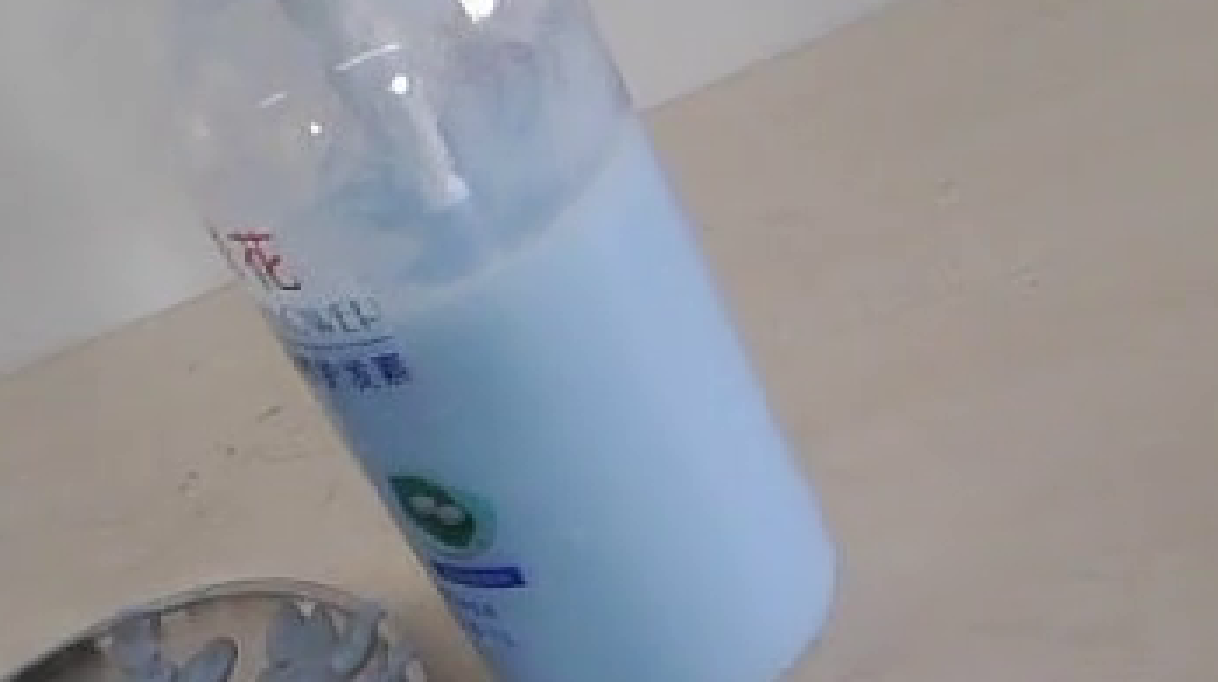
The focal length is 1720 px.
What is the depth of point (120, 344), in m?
0.709
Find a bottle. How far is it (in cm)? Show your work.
Pixel: (432, 187)
Edges: (269, 322), (650, 146)
Apparent size = √((650 - 269)² + (322 - 146)²) = 420 px
Physical size ≈ 7.2 cm
Depth = focal length × physical size / apparent size = 1720 × 7.2 / 420 = 29.5 cm
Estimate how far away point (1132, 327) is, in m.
0.427
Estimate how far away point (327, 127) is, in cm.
26.7
